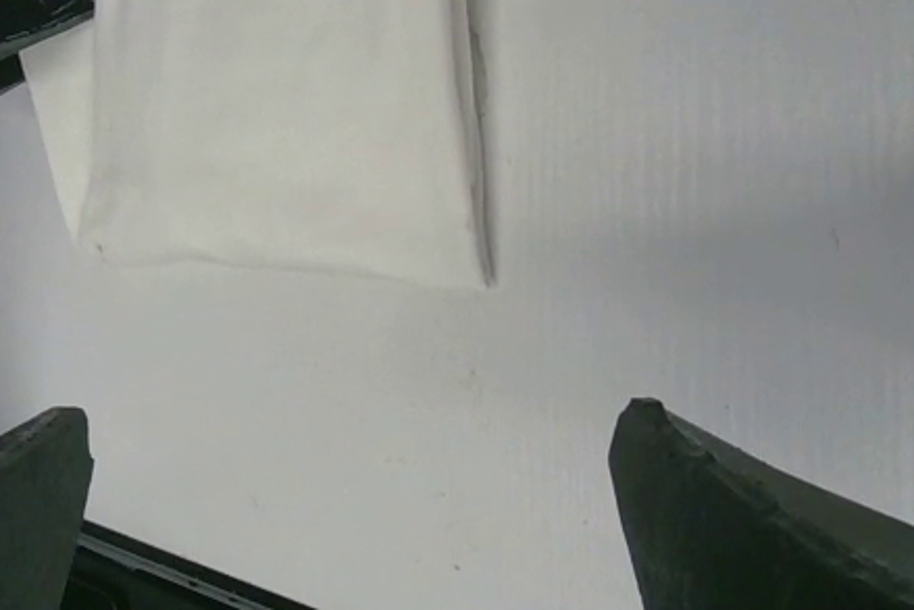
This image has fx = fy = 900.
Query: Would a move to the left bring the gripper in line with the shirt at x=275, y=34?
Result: Yes
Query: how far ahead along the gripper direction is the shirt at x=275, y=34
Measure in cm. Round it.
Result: 23cm
